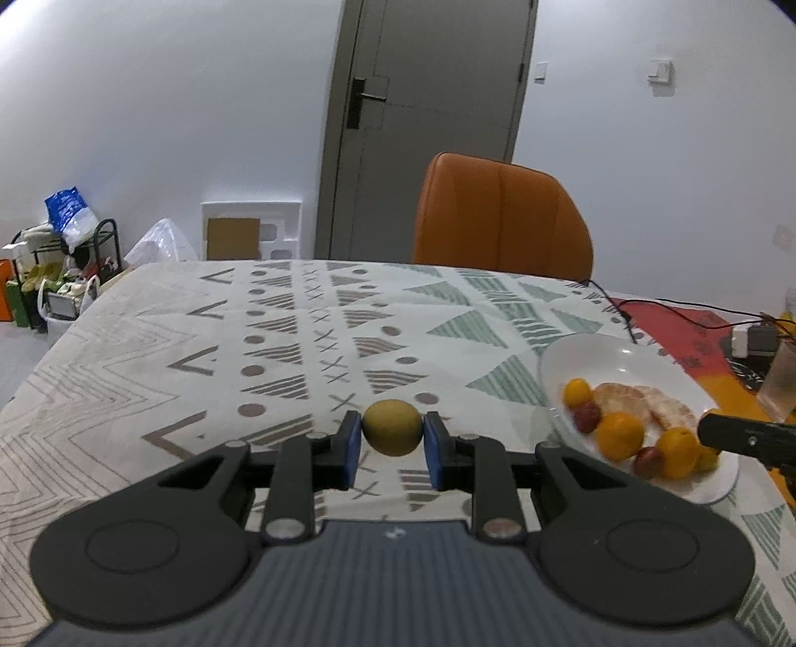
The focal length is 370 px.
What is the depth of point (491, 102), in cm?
144.4
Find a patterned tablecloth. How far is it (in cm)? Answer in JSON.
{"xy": [279, 339], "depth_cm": 31.0}
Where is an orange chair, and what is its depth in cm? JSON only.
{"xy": [503, 219], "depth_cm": 78.8}
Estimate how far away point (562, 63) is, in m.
1.130
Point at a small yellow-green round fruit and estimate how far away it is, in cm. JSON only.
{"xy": [392, 427], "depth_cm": 13.7}
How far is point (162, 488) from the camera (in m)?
0.063
